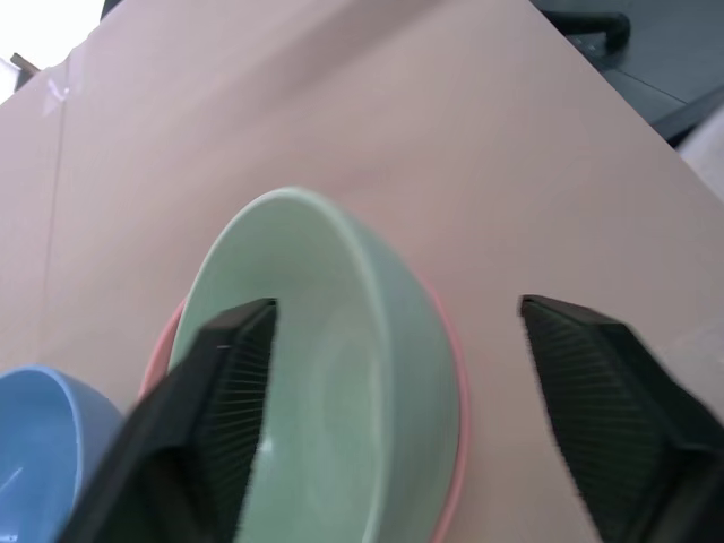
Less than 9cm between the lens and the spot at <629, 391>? yes
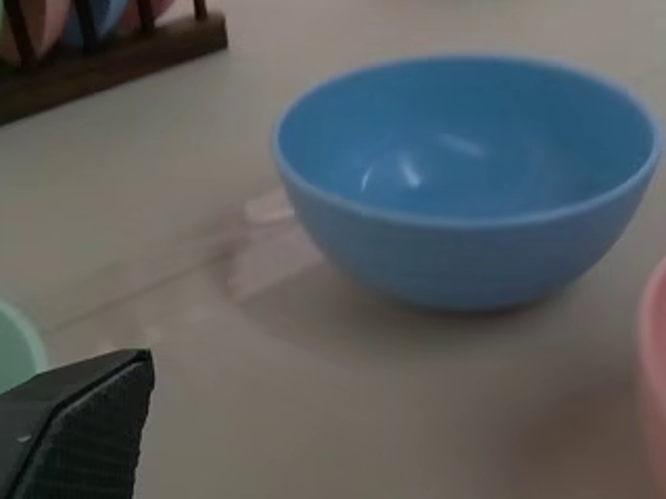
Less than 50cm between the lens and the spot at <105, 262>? yes
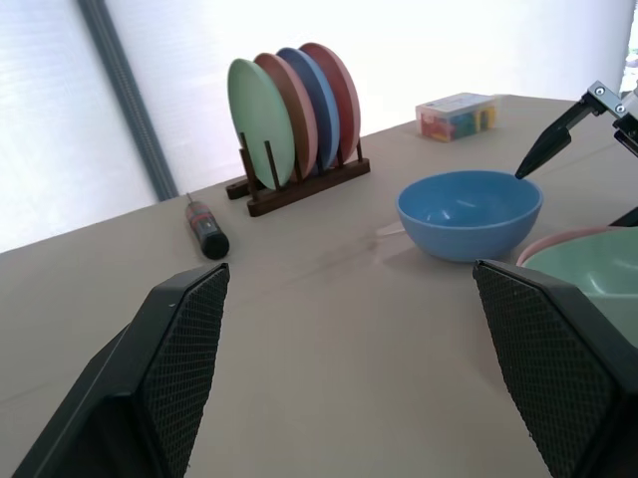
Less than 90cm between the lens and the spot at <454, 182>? yes
